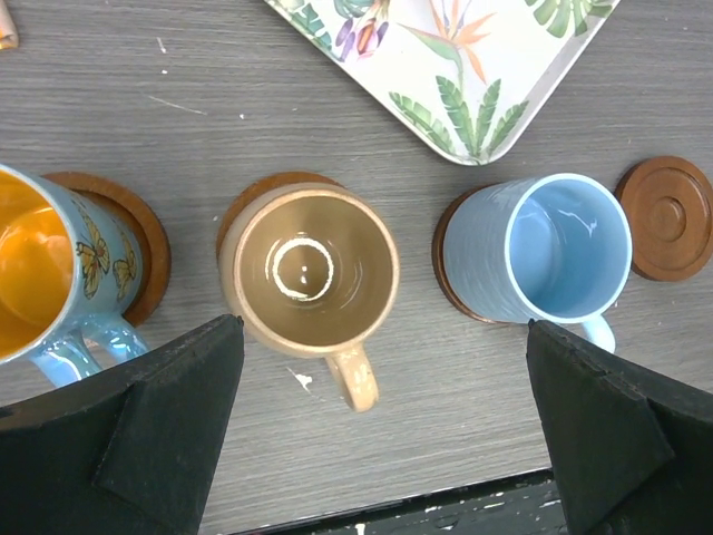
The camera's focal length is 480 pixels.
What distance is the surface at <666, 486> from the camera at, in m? Around 0.070 m.
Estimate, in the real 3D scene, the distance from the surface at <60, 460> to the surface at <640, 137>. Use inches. The distance is about 18.2 in.
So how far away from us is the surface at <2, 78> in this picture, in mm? That's 311 mm.
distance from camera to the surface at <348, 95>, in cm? Approximately 35.3 cm.
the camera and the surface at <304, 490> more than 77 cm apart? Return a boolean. false
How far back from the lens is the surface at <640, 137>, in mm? Maybe 402 mm.
